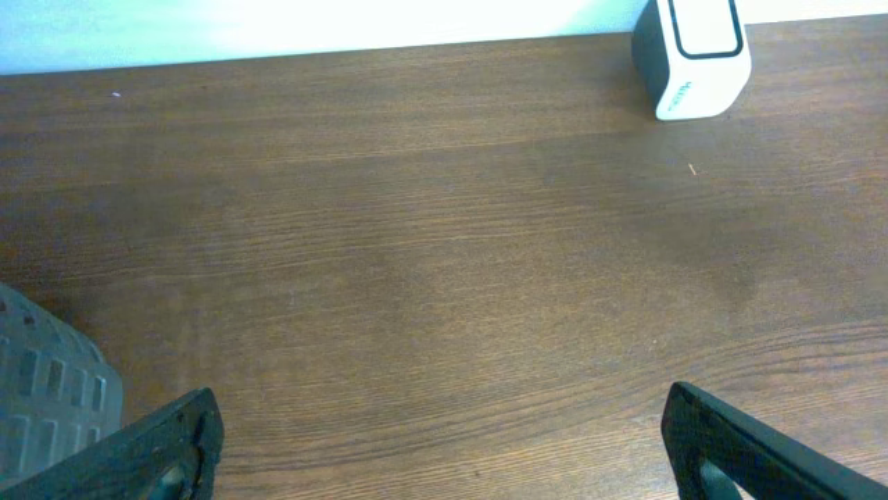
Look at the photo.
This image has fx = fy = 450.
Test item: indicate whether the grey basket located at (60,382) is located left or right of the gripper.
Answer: left
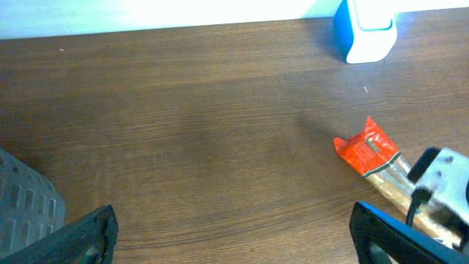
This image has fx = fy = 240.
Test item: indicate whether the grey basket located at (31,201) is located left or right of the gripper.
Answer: left
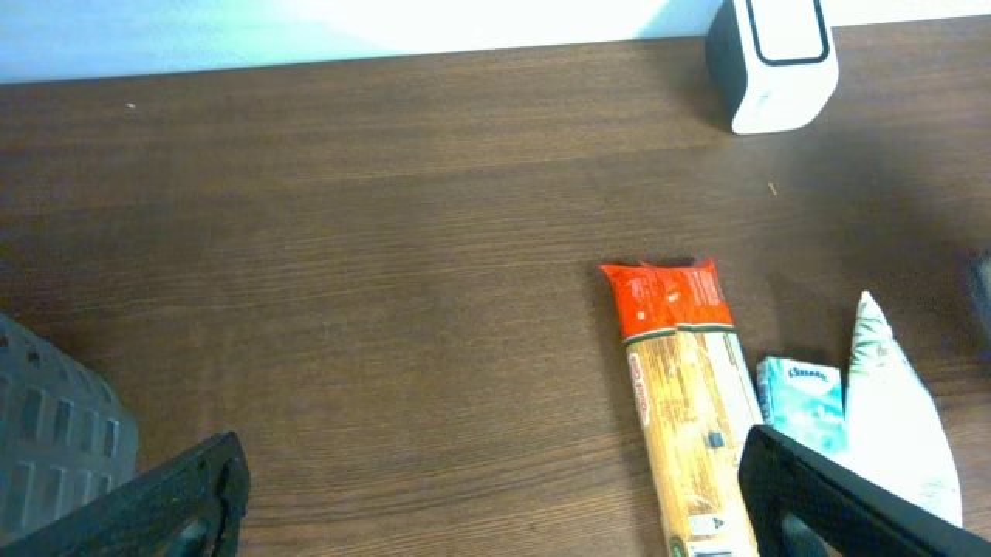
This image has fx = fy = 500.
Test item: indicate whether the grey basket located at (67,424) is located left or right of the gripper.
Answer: left
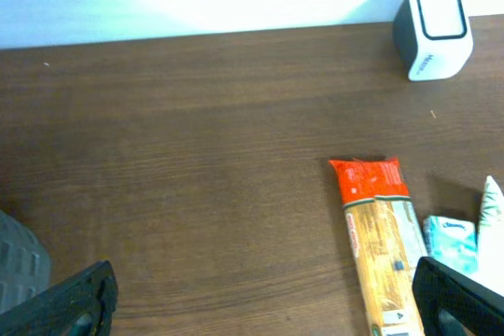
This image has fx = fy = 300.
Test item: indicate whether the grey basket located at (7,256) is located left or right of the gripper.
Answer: left
